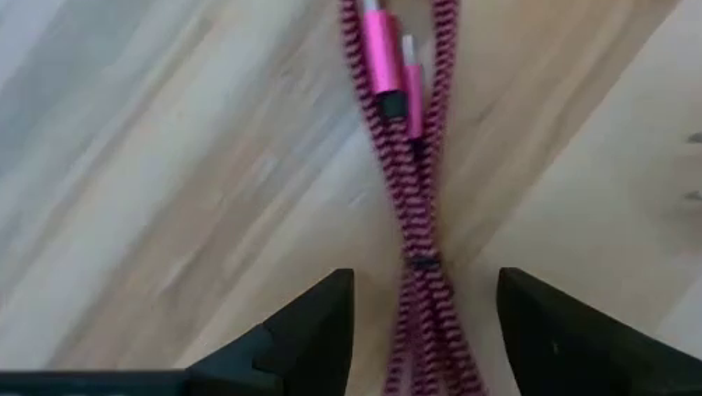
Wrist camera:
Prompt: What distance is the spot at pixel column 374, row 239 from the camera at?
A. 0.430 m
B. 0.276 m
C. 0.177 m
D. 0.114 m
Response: D

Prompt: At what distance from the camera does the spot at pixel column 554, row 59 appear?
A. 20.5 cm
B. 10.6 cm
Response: B

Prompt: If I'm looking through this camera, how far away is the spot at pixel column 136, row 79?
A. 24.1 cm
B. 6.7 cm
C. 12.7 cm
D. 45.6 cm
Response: C

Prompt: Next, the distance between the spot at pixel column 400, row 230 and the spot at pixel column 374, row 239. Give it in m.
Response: 0.007 m

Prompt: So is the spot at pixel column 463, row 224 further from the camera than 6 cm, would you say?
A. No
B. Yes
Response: B

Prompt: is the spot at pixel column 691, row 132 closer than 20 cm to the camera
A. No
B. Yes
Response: B

